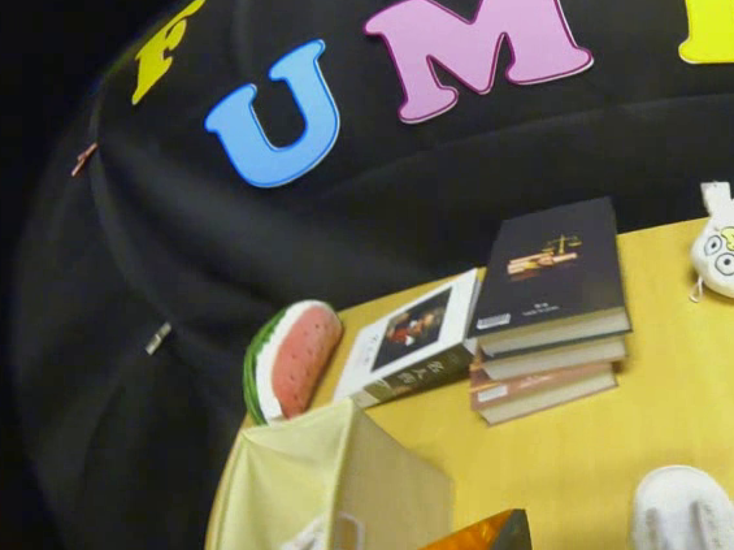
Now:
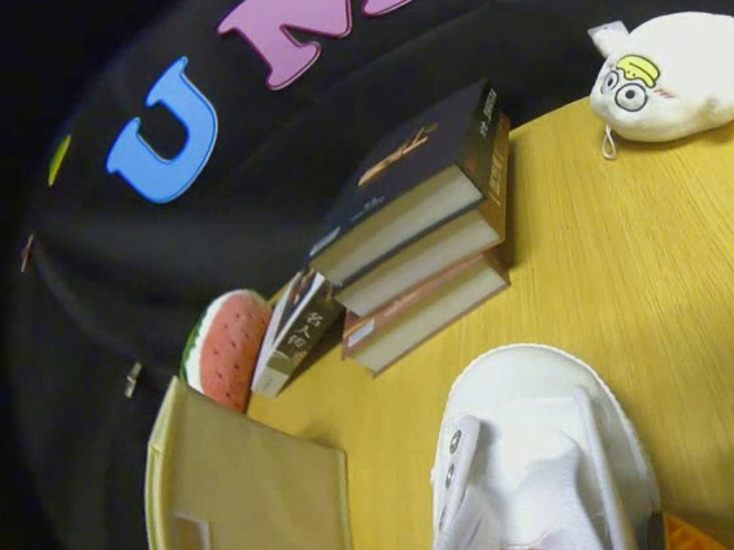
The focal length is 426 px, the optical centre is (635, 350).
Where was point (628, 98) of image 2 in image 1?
[724, 264]
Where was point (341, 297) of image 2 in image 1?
[487, 363]
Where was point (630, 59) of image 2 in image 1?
[732, 230]
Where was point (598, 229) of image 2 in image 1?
[685, 358]
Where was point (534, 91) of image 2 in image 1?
[634, 208]
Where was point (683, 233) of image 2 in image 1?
out of view
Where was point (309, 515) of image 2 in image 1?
[431, 526]
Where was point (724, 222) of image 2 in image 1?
out of view
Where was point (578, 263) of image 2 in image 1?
[671, 380]
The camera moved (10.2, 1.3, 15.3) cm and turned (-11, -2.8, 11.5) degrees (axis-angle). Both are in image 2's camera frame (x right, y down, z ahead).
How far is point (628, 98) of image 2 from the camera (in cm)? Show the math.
Same point in image 1: (724, 264)
Lens distortion: too large to triangulate
Depth by eye ≈ 30.1 cm
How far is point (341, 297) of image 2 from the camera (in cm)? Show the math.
Same point in image 1: (487, 363)
Lens distortion: too large to triangulate
Depth by eye ≈ 28.7 cm
